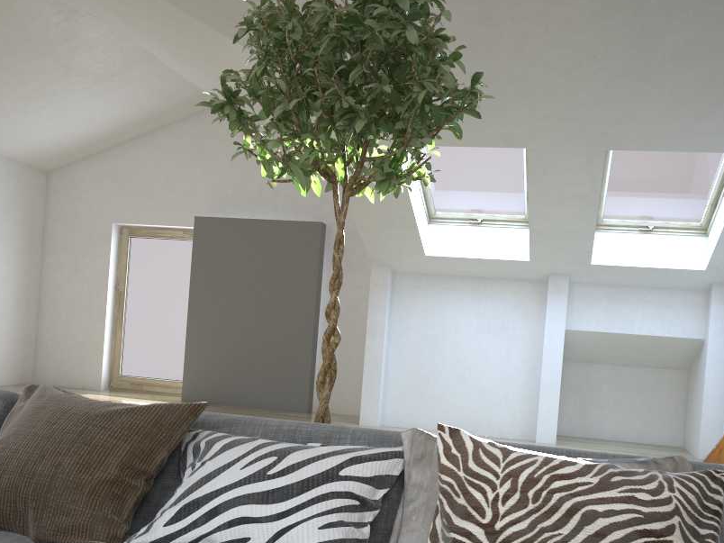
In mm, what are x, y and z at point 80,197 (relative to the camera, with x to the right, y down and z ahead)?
(-3632, -936, 10623)

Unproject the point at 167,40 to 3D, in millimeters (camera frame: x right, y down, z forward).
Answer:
(-1676, -1978, 7212)

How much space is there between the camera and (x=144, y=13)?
6466 mm

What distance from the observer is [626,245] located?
303 inches

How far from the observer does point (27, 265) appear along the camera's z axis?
34.1 feet

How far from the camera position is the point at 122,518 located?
1.71 meters

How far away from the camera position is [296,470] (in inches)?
64.9

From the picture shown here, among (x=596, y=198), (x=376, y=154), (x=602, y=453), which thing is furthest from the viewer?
(x=596, y=198)

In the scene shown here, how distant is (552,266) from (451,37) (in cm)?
554

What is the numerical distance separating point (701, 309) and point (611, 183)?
1743 millimetres

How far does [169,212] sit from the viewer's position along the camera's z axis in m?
10.3

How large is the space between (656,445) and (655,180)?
3.13m

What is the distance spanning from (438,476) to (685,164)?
5.99 metres

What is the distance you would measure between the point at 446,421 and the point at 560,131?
352cm

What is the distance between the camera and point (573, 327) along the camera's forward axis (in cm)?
811

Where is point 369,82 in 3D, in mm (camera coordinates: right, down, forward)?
(24, -540, 2375)

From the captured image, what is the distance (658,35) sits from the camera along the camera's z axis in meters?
5.07

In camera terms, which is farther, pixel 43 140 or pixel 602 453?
pixel 43 140

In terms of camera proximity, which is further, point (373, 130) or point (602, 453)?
point (373, 130)

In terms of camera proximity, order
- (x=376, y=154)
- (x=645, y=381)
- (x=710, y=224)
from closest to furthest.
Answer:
1. (x=376, y=154)
2. (x=710, y=224)
3. (x=645, y=381)

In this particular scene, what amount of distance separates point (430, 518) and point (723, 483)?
0.56m

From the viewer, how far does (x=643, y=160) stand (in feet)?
22.4

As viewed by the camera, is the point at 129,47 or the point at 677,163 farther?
the point at 129,47
